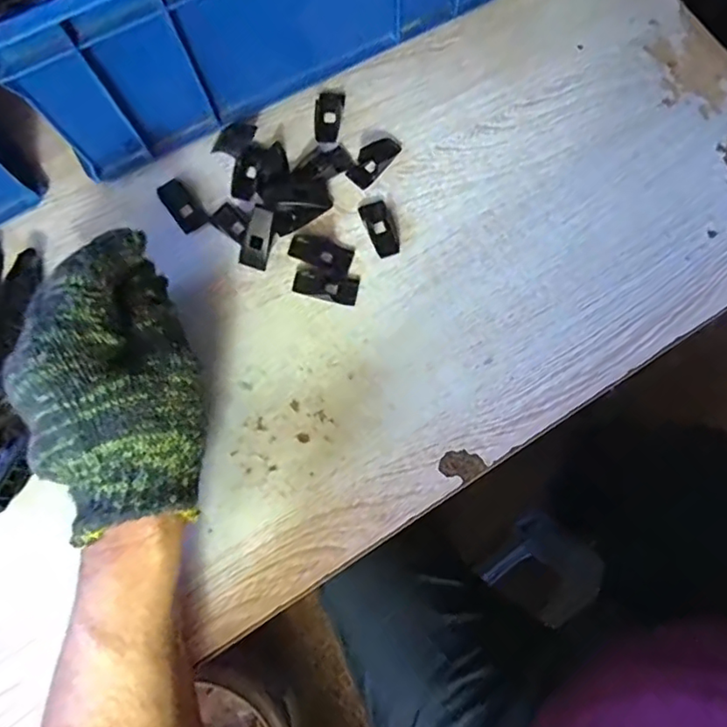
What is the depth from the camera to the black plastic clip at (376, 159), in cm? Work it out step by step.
Edge pixels: (392, 137), (352, 181)
True size parallel to the image plane ~ 4.2 cm
Size in the image = sqrt((392 - 352)**2 + (181 - 137)**2) = 59 px
Focal length ~ 570 px
Distance from the camera = focal length * true size / size in the image = 570 * 4.2 / 59 = 40.6 cm
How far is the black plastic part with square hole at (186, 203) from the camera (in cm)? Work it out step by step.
Edge pixels: (166, 182), (200, 228)
True size parallel to the image plane ~ 3.8 cm
Size in the image = sqrt((200 - 166)**2 + (228 - 182)**2) = 57 px
Distance from the camera = focal length * true size / size in the image = 570 * 3.8 / 57 = 38.0 cm
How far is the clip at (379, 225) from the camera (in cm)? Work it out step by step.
Edge pixels: (370, 201), (393, 255)
True size parallel to the image plane ~ 4.0 cm
Size in the image = sqrt((393 - 370)**2 + (255 - 201)**2) = 59 px
Distance from the camera = focal length * true size / size in the image = 570 * 4.0 / 59 = 38.6 cm
